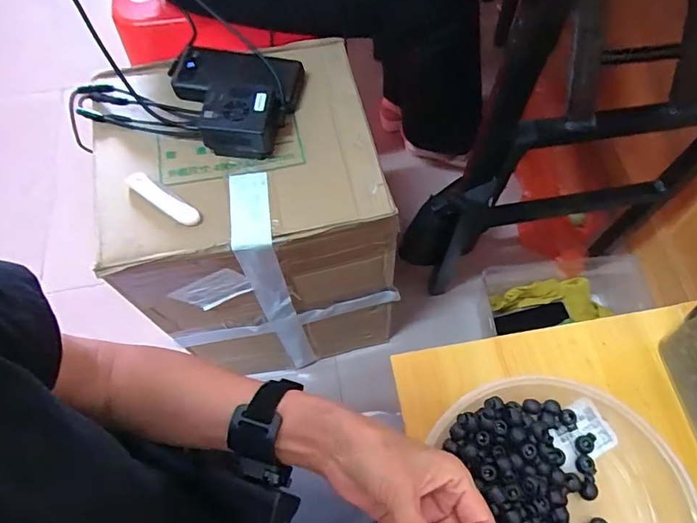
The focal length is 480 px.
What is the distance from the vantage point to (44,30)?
1.13 meters

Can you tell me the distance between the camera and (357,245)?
23.70 inches

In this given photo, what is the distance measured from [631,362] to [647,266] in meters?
0.62

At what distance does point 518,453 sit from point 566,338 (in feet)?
0.43

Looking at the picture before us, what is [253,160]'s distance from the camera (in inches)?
22.94

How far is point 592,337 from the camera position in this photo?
1.503ft

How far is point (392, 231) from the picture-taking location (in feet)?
1.96

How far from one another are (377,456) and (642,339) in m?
0.33

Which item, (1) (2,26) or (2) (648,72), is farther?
(1) (2,26)

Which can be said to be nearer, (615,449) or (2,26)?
(615,449)

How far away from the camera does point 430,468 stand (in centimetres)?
29.7

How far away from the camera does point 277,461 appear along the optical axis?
33.8 centimetres

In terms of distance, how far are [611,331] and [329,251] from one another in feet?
1.07

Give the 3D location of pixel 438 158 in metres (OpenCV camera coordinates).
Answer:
(0.209, -0.238, 1.113)

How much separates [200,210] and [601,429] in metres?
0.46

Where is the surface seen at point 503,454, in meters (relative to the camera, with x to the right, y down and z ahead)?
(0.131, 0.163, 0.389)

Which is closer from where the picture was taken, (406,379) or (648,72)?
(406,379)

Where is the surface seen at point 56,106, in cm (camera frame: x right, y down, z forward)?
(-65.6, -34.7, 115.1)

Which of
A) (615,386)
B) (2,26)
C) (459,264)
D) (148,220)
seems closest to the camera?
(615,386)

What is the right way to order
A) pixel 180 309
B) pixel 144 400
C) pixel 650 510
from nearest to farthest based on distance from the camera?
1. pixel 144 400
2. pixel 650 510
3. pixel 180 309

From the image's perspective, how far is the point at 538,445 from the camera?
38.9cm

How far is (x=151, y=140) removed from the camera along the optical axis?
0.59 metres

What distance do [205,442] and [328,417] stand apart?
102 mm
